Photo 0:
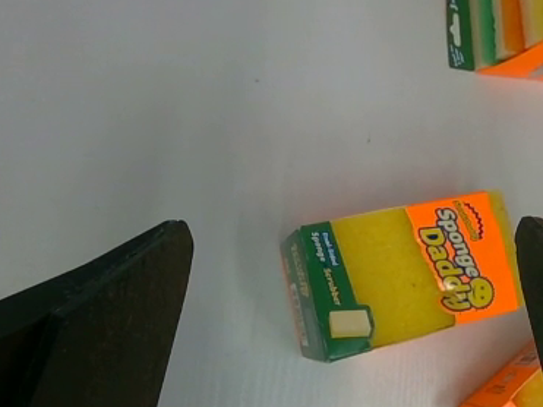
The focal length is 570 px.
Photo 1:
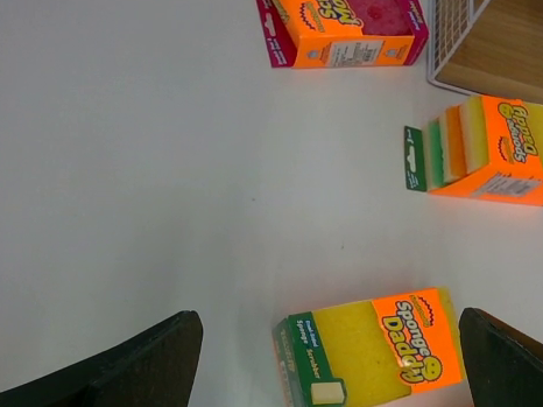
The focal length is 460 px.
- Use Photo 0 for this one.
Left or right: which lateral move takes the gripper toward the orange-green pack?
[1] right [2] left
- 1
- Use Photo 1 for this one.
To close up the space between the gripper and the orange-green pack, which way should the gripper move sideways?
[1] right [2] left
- 1
